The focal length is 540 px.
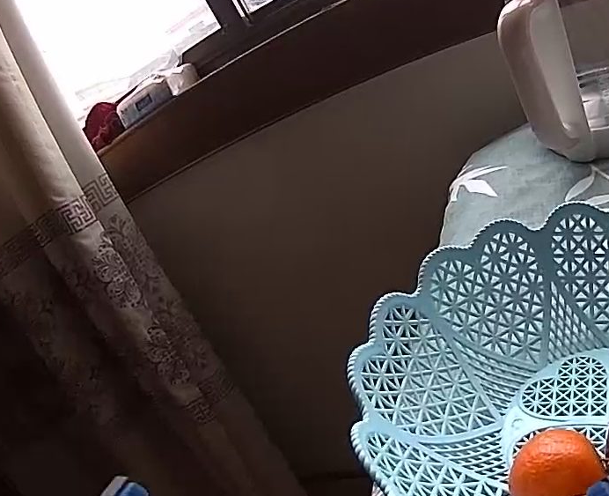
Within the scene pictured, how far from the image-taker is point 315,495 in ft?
3.78

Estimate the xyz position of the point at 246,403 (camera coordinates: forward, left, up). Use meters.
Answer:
(0.982, 0.111, -0.288)

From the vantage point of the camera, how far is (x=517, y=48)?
367mm

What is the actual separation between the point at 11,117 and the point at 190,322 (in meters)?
0.47

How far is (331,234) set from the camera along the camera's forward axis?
839 millimetres

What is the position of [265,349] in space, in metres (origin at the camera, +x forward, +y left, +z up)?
(1.003, 0.075, -0.188)

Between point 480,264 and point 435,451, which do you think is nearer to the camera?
point 435,451

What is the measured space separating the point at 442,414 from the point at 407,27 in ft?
1.85

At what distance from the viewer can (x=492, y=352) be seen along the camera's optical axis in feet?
0.82

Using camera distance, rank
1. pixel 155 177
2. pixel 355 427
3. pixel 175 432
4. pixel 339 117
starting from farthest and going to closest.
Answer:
pixel 175 432, pixel 155 177, pixel 339 117, pixel 355 427

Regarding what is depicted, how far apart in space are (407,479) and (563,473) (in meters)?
0.06

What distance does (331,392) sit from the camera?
1.00 meters

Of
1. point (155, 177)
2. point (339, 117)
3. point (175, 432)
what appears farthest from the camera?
point (175, 432)

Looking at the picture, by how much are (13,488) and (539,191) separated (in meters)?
1.49

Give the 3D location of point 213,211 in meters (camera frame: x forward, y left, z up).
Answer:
(0.897, 0.152, 0.062)

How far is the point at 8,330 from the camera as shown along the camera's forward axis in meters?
1.07

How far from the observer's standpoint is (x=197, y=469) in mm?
1069

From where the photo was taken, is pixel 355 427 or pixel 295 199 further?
pixel 295 199

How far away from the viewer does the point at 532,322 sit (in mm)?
259

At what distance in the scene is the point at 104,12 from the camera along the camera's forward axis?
0.94 m

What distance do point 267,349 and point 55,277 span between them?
16.77 inches

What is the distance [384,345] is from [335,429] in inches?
34.75

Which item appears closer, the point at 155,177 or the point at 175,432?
the point at 155,177
